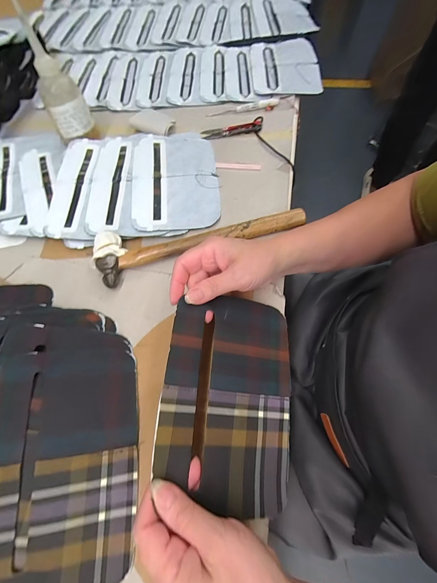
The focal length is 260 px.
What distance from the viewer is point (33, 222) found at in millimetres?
383

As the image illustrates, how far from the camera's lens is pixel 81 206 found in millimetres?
387

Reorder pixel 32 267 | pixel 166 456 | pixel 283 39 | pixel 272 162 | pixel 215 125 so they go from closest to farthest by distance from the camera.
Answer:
pixel 166 456
pixel 32 267
pixel 272 162
pixel 215 125
pixel 283 39

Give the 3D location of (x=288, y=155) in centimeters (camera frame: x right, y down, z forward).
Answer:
(11.0, -21.4, 40.6)

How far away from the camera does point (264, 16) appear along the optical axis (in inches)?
23.61

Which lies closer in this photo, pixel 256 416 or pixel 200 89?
pixel 256 416

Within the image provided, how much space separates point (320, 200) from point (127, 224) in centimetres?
167.5

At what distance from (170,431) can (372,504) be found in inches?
11.61

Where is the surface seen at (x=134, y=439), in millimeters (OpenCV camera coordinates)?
(-84, 147, 256)

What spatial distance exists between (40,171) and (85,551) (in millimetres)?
501

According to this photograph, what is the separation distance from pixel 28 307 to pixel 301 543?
49.4cm

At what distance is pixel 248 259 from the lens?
0.263 m

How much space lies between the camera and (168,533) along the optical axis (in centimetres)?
18.6

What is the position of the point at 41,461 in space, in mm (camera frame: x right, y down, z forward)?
(-159, 153, 232)

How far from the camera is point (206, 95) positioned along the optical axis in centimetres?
49.3

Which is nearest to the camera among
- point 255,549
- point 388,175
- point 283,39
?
point 255,549

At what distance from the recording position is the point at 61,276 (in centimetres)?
35.3

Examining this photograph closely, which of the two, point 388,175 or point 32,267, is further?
point 388,175

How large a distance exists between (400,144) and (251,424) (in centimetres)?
140.6

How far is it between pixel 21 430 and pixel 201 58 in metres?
0.711

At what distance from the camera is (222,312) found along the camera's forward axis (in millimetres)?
277

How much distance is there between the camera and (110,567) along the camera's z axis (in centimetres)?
21.5

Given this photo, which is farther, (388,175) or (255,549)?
(388,175)
